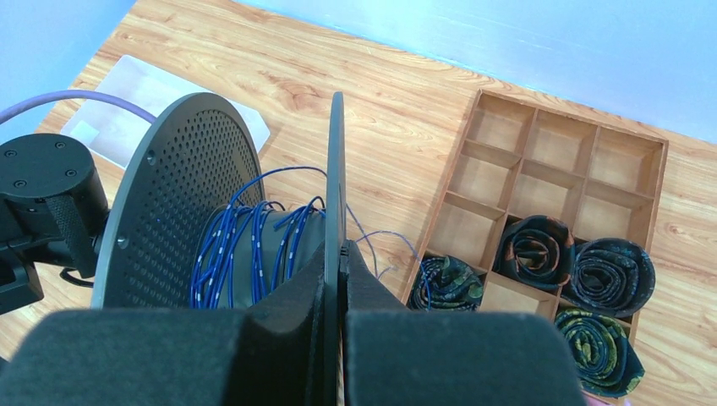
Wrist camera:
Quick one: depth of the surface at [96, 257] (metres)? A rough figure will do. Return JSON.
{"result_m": 0.29}
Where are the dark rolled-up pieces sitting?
They are in the compartments of the wooden tray.
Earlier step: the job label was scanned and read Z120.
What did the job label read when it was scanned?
Z120
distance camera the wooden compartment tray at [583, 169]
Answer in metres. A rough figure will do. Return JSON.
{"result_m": 0.50}
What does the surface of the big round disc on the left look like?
It is covered in many small round holes.
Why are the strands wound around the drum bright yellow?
They're blue, not yellow.
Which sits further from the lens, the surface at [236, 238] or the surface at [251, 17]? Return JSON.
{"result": "surface at [251, 17]"}
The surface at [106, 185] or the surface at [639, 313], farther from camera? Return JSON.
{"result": "surface at [106, 185]"}
